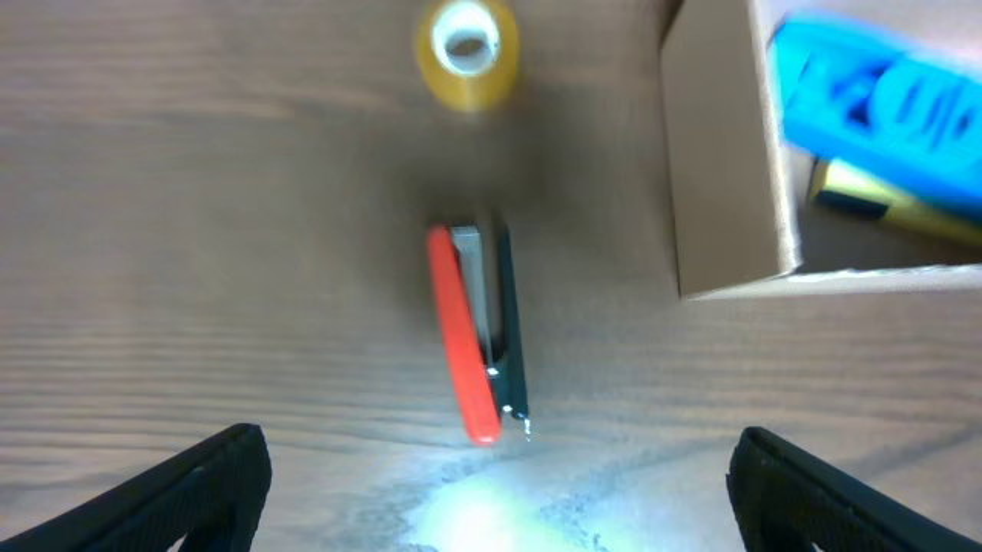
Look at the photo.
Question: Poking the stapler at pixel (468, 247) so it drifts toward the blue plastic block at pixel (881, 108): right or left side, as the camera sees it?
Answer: left

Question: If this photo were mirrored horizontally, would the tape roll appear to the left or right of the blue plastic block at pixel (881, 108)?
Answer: right

